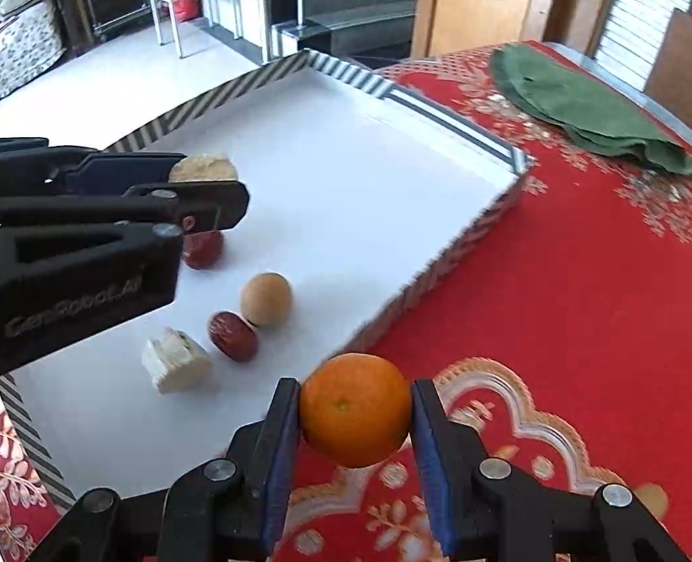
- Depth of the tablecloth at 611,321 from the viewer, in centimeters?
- That's 22.2 cm.
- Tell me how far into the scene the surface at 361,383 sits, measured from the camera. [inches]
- 4.2 in from the camera.
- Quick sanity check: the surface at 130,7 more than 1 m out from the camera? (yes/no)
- Yes
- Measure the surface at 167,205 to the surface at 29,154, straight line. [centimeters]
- About 6.7 cm.
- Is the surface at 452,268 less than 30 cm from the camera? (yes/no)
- Yes
